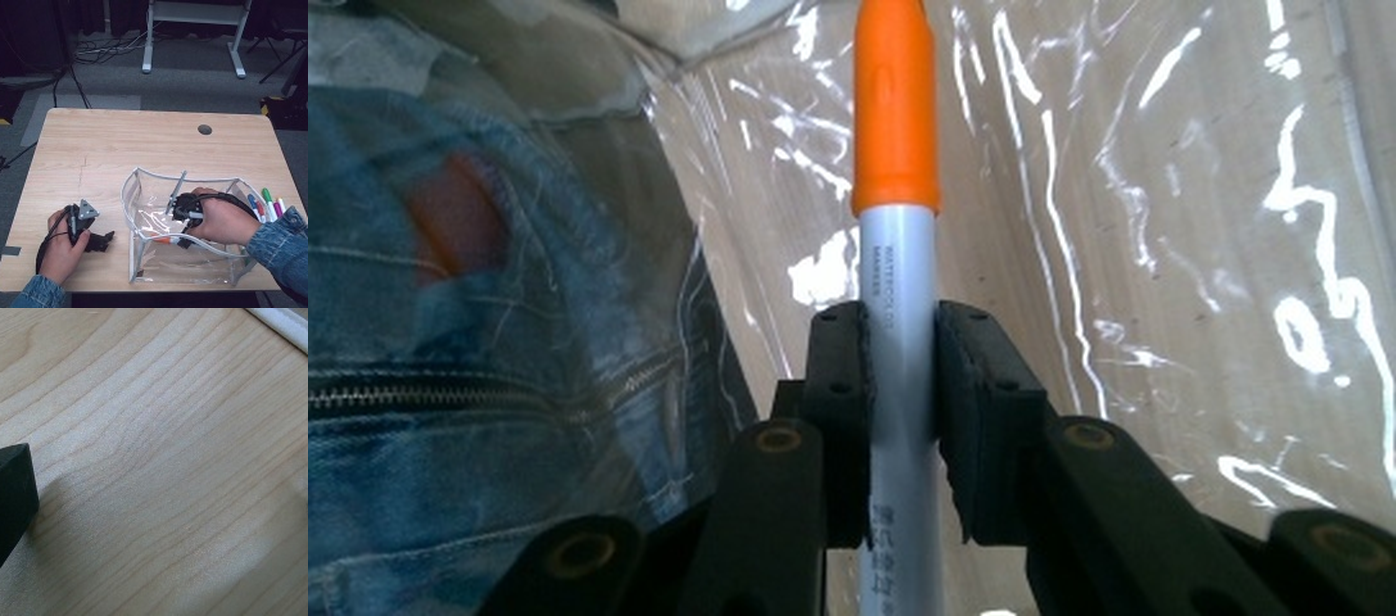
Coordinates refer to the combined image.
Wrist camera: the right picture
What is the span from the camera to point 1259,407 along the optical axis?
0.178 metres

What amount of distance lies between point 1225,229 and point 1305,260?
0.081 feet

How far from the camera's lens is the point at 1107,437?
0.238 ft

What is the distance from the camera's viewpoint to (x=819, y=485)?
0.064m

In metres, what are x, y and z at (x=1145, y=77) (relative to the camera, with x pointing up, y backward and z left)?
(0.071, -0.171, -0.091)

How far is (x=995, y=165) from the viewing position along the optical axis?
184mm

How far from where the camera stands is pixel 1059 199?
181mm

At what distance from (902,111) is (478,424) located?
18.6 centimetres

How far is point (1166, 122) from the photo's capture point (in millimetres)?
171

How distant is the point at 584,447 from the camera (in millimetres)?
241

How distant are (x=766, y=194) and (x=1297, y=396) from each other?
18.7cm

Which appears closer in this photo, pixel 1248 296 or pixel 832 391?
pixel 832 391

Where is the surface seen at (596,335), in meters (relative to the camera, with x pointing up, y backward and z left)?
(-0.012, -0.249, 0.114)

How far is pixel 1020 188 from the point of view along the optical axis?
0.183 metres

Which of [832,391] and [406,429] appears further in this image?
[406,429]

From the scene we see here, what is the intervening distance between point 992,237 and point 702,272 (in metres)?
0.114

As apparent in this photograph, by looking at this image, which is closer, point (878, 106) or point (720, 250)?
point (878, 106)

